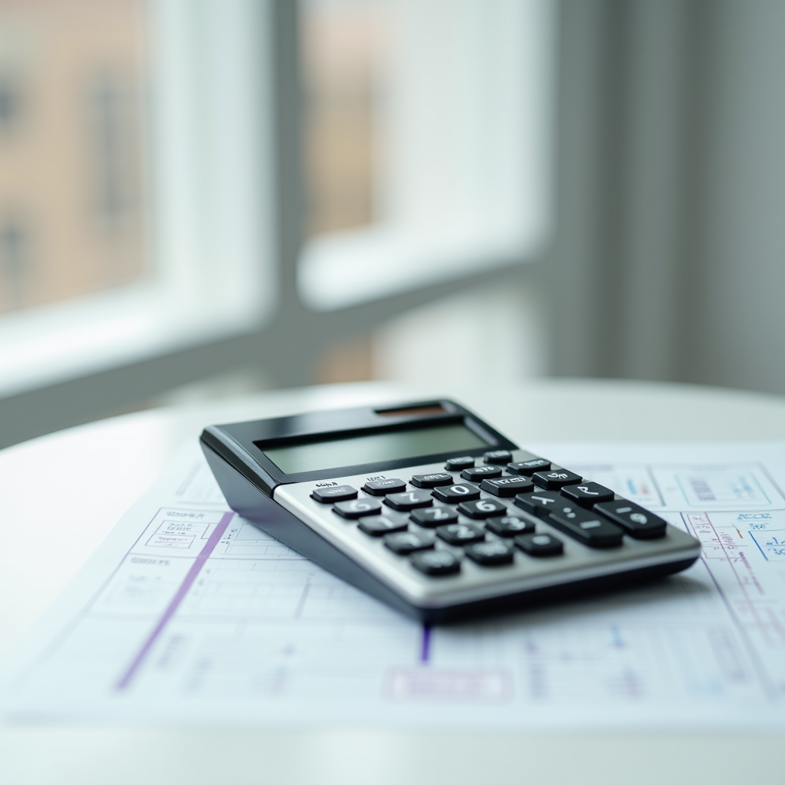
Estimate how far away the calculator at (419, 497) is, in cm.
41.1
